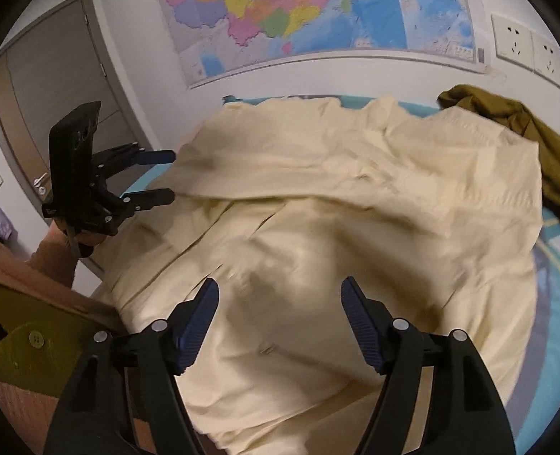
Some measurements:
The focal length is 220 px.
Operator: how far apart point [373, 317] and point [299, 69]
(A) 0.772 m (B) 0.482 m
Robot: B
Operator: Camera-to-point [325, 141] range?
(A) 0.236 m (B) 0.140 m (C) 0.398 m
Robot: A
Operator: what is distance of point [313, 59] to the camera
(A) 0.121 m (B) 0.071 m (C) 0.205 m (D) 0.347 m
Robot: D
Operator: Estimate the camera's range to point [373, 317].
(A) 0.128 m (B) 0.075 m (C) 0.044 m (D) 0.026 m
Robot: B
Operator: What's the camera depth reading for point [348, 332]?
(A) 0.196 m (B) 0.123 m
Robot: B
